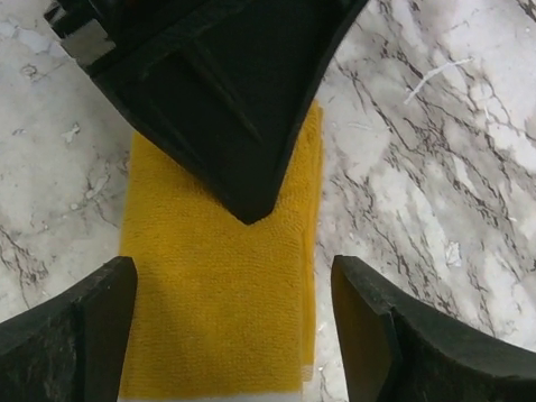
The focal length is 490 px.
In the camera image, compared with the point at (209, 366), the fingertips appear higher.
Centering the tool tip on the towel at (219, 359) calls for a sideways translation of 0.5 centimetres left.
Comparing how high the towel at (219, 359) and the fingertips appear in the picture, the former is lower.
